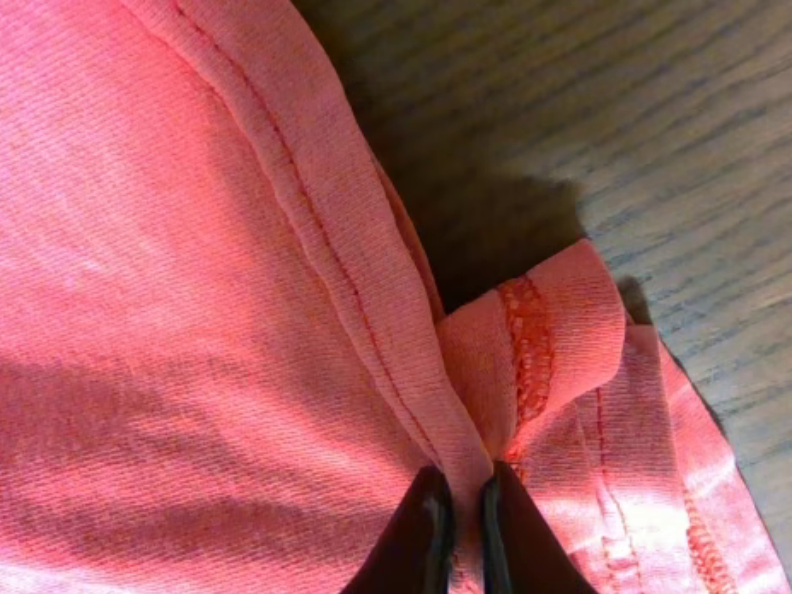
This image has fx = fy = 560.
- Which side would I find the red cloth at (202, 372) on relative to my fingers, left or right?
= left
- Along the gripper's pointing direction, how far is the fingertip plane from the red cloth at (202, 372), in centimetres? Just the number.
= 1.7
